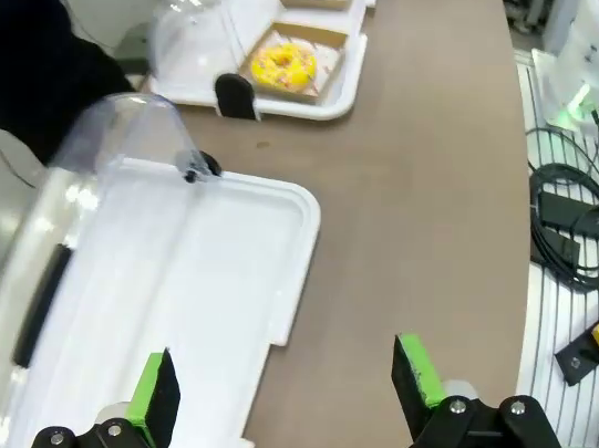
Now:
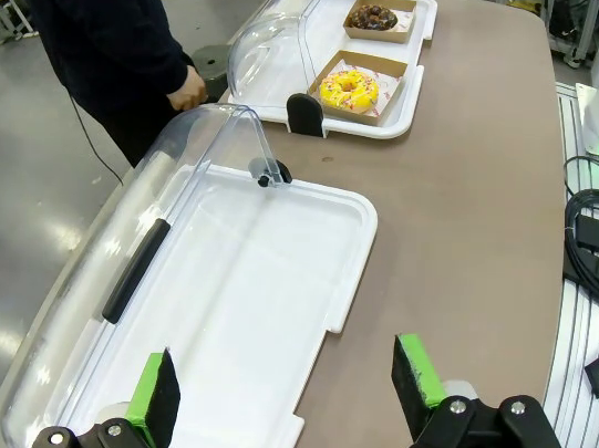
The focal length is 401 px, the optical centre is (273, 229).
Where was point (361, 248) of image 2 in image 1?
[303, 248]
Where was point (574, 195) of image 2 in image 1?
[535, 170]
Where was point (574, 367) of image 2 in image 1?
[543, 356]
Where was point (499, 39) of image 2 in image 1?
[450, 5]
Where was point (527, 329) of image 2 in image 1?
[494, 327]
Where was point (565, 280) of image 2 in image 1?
[530, 263]
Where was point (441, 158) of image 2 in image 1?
[390, 138]
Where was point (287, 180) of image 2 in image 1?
[217, 173]
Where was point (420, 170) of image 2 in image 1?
[366, 153]
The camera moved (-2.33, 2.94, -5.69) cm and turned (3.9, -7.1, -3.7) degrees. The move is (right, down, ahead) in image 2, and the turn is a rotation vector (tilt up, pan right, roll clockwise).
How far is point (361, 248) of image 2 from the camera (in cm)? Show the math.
Same point in image 1: (303, 248)
Lens distortion: small
Corrected for the turn = (303, 248) rotated by (-3.9, 7.1, 3.7) degrees = (352, 280)
Shift in y = 280 - 248 = 32 px
Pixels from centre = 280 - 229 = 51 px
Depth = (focal length × move down - pixels from centre × move ahead) / shift = (401 × 2.94 - 51 × (-5.69)) / 32 = (1178.94 - (-290.19)) / 32 = 1469.13 / 32 = 45.9 cm
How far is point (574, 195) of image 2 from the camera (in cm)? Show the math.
Same point in image 1: (535, 170)
Lens distortion: too large to triangulate
Estimated depth ≈ 60.7 cm
